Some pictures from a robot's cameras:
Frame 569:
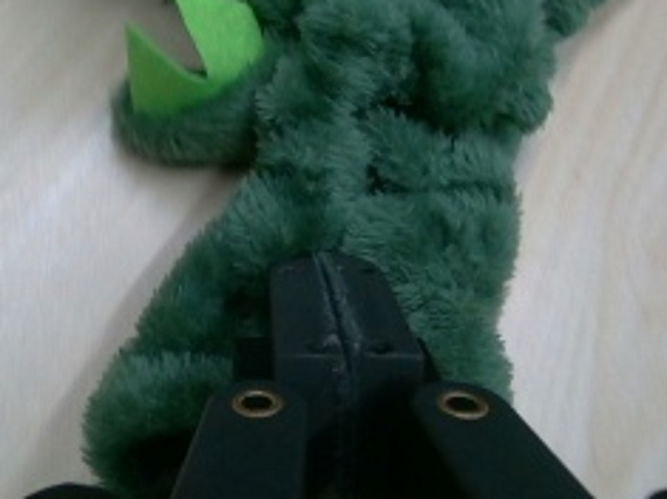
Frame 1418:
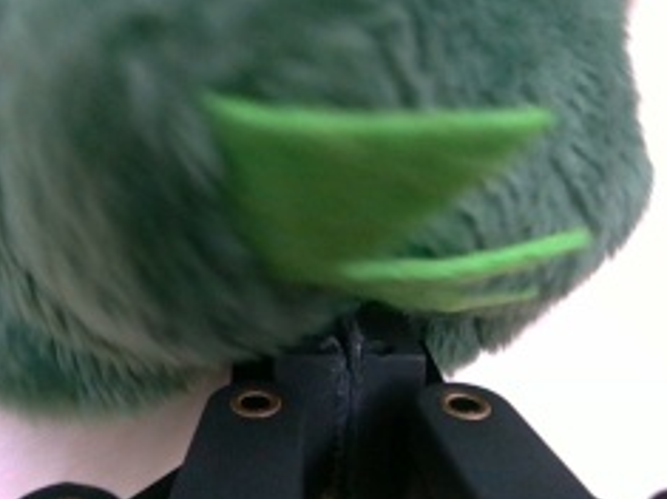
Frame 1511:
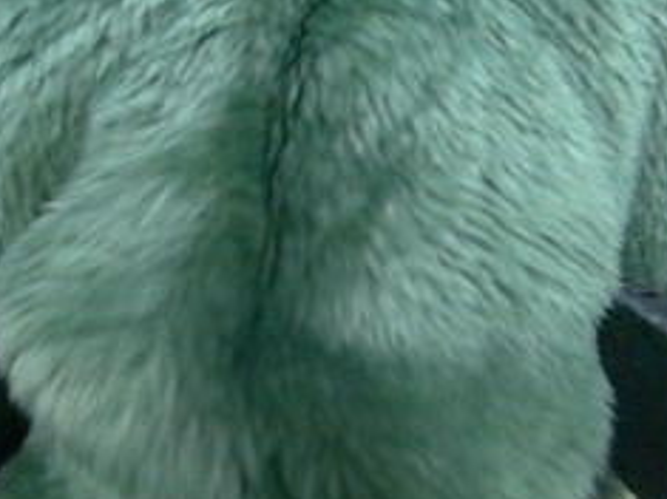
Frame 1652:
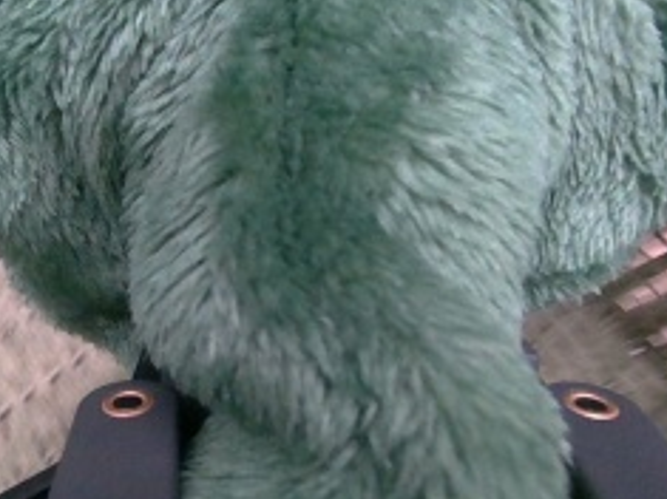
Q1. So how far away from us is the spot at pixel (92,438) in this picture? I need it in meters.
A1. 0.069

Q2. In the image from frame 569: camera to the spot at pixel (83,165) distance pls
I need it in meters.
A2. 0.114

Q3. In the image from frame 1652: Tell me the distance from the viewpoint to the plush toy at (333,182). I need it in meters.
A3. 0.075

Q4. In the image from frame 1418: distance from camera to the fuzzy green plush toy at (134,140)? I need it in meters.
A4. 0.066

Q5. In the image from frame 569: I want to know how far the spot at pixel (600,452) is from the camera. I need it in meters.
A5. 0.124

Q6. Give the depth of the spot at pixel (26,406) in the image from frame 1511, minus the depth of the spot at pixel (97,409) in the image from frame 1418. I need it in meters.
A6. -0.020

